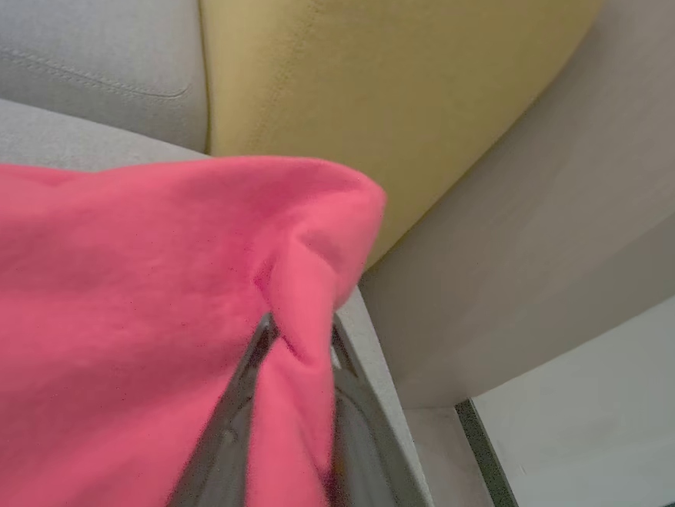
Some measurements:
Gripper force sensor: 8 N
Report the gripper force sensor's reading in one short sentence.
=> The gripper force sensor reads 8 N.
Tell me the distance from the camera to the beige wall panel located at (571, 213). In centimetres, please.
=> 44.2
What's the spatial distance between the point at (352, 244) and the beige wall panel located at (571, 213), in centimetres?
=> 41.8
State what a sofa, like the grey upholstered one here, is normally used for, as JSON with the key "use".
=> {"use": "sitting or lounging on"}
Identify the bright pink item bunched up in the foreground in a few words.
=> A piece of pink fabric
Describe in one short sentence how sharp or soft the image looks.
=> The image looks somewhat soft, with fine detail smoothed away.
